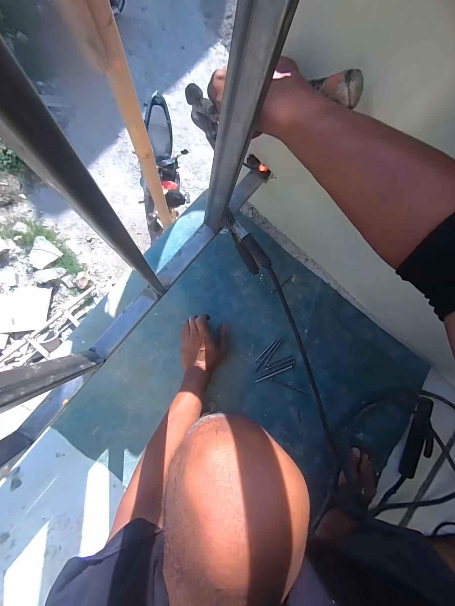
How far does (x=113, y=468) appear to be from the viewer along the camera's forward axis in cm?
51.6

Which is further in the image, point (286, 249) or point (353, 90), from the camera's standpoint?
point (286, 249)

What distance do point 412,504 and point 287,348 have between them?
0.512 m

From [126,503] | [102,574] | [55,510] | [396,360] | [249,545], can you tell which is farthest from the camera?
[396,360]

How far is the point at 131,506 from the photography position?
0.288 meters

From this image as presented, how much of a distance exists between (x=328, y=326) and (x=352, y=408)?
0.218m

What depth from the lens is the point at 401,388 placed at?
2.061 feet

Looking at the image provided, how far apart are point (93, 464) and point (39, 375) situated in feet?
1.268

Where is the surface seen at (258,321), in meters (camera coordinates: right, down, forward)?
(0.076, 0.045, 0.590)

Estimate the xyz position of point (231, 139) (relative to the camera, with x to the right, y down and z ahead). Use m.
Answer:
(0.004, -0.161, 0.237)

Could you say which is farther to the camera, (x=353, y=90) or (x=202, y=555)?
(x=353, y=90)

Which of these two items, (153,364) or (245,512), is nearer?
(245,512)

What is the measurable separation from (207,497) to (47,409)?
36.3cm

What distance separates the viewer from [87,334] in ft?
1.743

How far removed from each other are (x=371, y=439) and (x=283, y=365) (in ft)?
0.988

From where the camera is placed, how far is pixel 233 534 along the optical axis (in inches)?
6.26

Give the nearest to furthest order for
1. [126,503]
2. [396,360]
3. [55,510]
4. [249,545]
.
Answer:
[249,545] < [126,503] < [55,510] < [396,360]

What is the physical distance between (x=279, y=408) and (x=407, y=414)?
13.50 inches

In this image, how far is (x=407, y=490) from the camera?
26.01 inches

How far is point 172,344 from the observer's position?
22.03 inches

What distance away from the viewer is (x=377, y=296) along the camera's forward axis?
616 mm

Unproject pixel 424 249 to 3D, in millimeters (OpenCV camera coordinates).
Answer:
(165, -45, 203)

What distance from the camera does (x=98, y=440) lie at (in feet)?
1.700
